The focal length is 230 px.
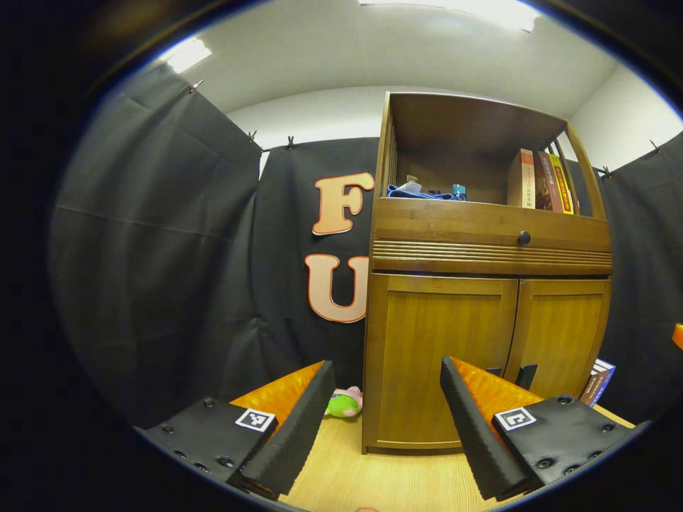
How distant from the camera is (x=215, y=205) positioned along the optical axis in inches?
33.36

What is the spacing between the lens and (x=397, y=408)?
35.7 centimetres

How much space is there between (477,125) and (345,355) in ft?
3.790

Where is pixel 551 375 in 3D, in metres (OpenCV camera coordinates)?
(0.405, 0.286, 0.247)

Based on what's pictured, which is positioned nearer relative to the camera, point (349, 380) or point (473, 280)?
point (473, 280)

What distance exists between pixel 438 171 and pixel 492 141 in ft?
0.880

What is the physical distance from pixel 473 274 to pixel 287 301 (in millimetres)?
844

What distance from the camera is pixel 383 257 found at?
39.1cm

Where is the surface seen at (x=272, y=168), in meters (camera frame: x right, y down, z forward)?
(-0.405, -0.544, 1.157)

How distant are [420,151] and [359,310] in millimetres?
776

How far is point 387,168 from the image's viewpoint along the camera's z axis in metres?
0.526

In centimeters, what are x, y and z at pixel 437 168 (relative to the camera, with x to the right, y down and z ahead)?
(36.0, -39.2, 76.8)

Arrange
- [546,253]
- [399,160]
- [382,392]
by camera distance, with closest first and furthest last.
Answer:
1. [546,253]
2. [382,392]
3. [399,160]

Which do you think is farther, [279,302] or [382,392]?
[279,302]

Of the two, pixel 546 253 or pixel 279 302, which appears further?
pixel 279 302

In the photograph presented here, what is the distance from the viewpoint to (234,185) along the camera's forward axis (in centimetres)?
96.1

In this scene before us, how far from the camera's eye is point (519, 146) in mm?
581

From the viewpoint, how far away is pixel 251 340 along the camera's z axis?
0.899 m

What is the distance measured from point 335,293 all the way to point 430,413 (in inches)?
25.35

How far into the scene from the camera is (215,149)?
81.2 centimetres

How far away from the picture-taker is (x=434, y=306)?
356 millimetres

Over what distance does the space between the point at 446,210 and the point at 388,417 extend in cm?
49.5

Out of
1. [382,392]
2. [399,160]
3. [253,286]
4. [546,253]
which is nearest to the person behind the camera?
[546,253]
